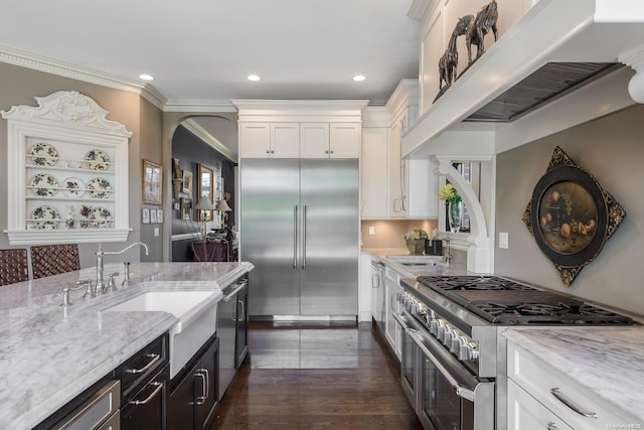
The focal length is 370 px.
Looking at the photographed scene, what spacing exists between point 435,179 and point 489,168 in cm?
143

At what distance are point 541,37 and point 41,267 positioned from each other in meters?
3.33

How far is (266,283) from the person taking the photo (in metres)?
4.45

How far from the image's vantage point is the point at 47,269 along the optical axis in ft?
9.19

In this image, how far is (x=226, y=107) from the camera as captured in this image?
4871mm

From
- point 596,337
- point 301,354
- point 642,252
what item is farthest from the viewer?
point 301,354

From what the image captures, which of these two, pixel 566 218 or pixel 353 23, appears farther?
pixel 353 23

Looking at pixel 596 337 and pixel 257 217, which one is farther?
pixel 257 217

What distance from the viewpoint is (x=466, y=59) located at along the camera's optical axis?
6.56 ft

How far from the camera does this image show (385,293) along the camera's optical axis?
3621 millimetres

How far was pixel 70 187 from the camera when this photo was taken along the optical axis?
3.89m

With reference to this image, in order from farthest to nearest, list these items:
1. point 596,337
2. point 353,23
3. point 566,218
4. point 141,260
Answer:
point 141,260, point 353,23, point 566,218, point 596,337

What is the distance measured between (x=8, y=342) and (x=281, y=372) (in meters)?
2.25

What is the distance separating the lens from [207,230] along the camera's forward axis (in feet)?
24.8

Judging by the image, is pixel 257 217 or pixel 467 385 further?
pixel 257 217

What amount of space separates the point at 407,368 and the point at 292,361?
1270mm

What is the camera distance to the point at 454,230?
3.44m

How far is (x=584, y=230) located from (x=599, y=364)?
912mm

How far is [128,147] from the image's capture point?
166 inches

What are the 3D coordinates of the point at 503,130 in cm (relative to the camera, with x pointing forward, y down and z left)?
(239, -55, -117)

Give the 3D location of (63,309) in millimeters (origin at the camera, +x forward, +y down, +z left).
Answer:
(1512, 386, 1054)

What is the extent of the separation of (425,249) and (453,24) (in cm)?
229

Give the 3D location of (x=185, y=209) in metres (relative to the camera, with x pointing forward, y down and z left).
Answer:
(6.11, -0.08, 2.25)
